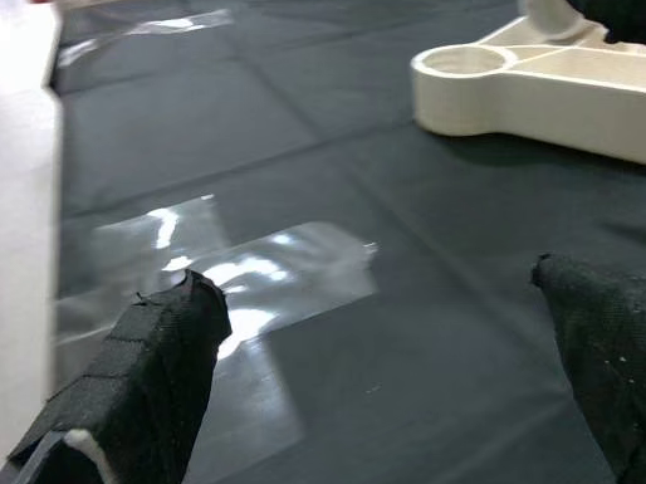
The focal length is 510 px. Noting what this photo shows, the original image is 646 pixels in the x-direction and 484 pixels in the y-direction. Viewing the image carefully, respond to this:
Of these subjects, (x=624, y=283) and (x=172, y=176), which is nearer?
(x=624, y=283)

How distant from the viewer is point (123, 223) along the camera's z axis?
0.26 metres

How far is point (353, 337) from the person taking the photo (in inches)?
7.29

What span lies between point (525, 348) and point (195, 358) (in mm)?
123

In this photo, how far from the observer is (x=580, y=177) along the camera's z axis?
24.3cm

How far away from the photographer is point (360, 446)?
0.499 feet

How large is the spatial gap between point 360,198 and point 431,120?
0.248ft

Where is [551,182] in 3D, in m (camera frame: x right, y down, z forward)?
(0.112, -0.029, 0.244)

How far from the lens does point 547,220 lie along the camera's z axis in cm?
22.2

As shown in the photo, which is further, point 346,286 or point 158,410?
point 346,286

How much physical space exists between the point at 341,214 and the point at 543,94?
0.405ft

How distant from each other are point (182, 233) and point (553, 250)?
0.17 metres

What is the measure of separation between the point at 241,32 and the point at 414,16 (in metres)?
0.18

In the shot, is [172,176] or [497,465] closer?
[497,465]

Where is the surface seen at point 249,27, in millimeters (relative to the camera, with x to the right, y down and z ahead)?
(-77, -226, 539)

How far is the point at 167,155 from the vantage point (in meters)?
0.32

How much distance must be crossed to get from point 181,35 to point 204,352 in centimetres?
51.5

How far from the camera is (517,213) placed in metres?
0.23

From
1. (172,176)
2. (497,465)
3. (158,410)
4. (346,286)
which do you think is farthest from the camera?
(172,176)

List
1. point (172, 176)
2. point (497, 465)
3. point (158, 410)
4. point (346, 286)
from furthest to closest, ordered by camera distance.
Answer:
point (172, 176)
point (346, 286)
point (497, 465)
point (158, 410)

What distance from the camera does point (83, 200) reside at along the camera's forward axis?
0.29 m

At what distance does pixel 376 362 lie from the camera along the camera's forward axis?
17.5 cm

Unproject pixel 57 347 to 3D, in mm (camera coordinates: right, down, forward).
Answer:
(-100, 40, 200)
